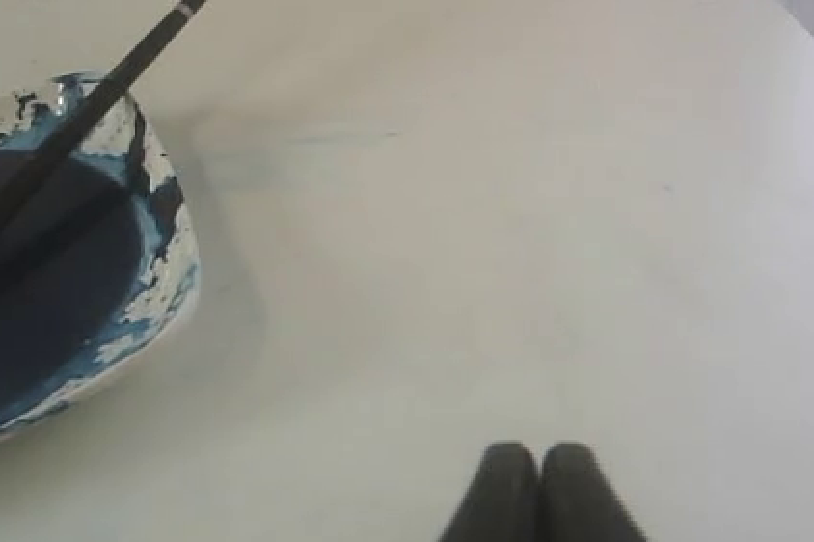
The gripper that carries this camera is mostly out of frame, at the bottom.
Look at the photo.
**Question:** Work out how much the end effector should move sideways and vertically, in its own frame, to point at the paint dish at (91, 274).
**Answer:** left 0.167 m, down 0.061 m

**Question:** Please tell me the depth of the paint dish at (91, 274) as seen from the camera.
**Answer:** 0.375 m

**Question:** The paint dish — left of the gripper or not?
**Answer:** yep

